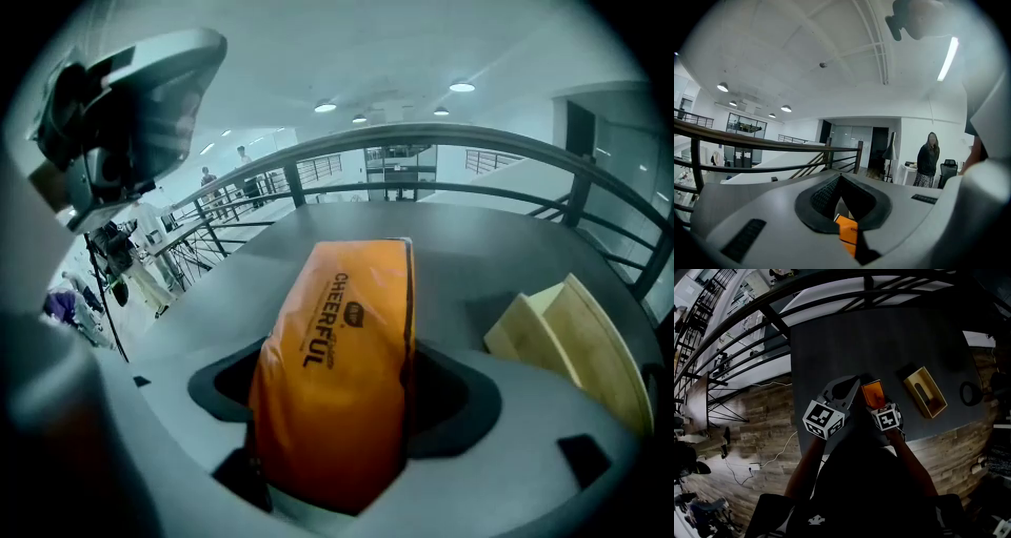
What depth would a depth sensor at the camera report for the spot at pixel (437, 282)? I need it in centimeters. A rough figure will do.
around 25 cm
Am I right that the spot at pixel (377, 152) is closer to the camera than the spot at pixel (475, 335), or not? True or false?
false
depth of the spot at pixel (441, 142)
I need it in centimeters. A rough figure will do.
around 46 cm
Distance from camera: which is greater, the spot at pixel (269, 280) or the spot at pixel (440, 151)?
the spot at pixel (440, 151)
